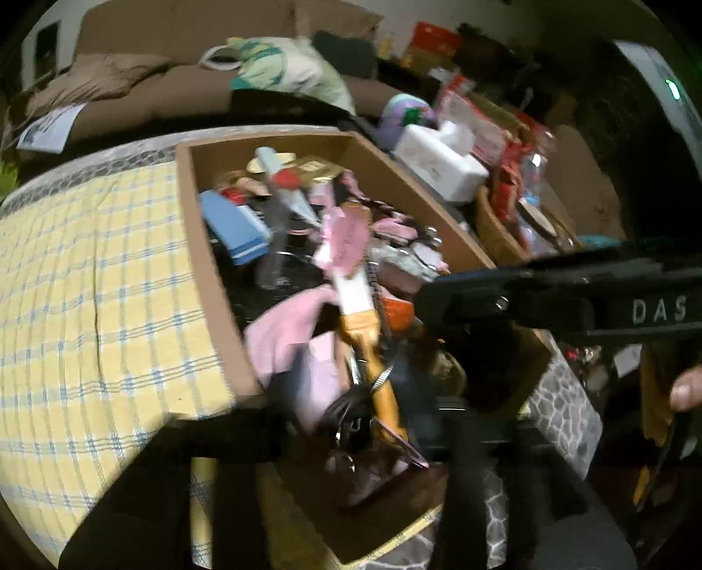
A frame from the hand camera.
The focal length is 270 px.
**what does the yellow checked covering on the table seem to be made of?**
woven fabric

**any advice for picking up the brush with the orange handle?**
Grip it by the handle and lift slowly so it doesn't drag the clutter around it.

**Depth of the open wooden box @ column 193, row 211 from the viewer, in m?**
0.168

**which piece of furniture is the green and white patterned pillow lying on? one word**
couch

